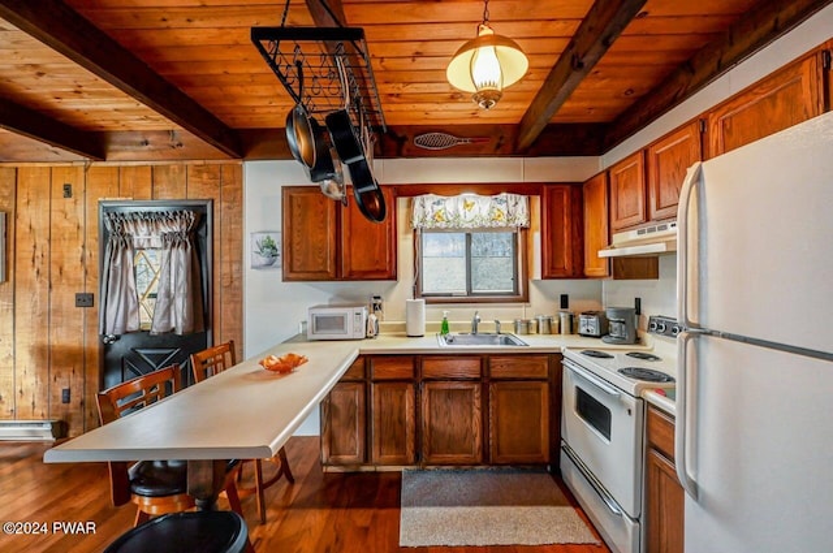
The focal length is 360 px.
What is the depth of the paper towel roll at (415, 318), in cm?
291.4
